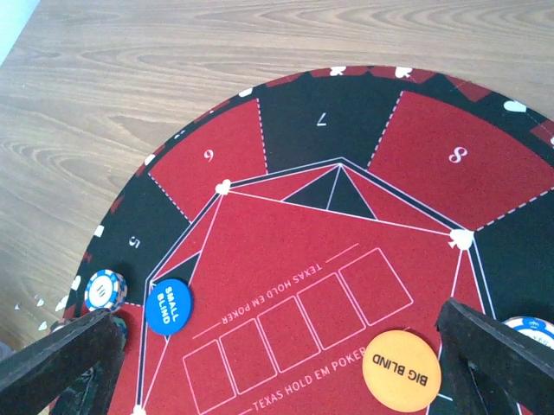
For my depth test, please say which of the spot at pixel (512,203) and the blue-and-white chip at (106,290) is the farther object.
the blue-and-white chip at (106,290)
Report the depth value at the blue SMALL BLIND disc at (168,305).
0.298 m
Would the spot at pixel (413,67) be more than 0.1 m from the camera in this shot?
yes
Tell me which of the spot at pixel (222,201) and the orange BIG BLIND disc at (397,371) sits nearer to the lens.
the orange BIG BLIND disc at (397,371)
